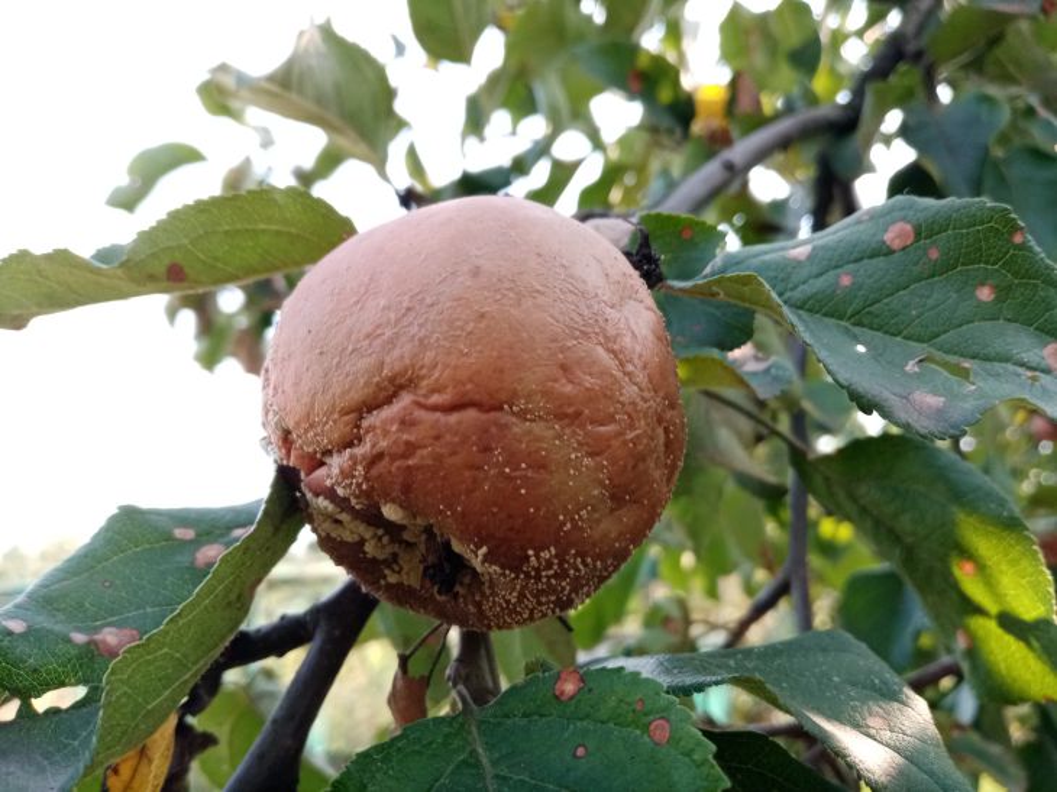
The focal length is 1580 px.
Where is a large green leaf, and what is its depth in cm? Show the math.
Position in the image: (317, 93)
Opposite edges: (212, 71), (398, 118)
Apparent span = √((398 - 212)² + (118 - 71)²) = 192 px
Real span ≈ 4.6 cm
Depth = focal length × real span / apparent span = 1580 × 4.6 / 192 = 37.9 cm
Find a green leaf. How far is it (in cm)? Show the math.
Position in the image: (193, 633)
Opposite edges: (94, 763), (294, 500)
Apparent span = √((294 - 94)² + (763 - 500)²) = 330 px
Real span ≈ 5.3 cm
Depth = focal length × real span / apparent span = 1580 × 5.3 / 330 = 25.4 cm
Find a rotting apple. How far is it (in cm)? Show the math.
Position in the image: (475, 409)
Opposite edges: (388, 223), (571, 605)
Apparent span = √((571 - 388)² + (605 - 223)²) = 424 px
Real span ≈ 6.8 cm
Depth = focal length × real span / apparent span = 1580 × 6.8 / 424 = 25.3 cm
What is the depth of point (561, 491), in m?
0.249
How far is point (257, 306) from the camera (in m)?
0.529
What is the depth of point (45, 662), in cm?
27.0
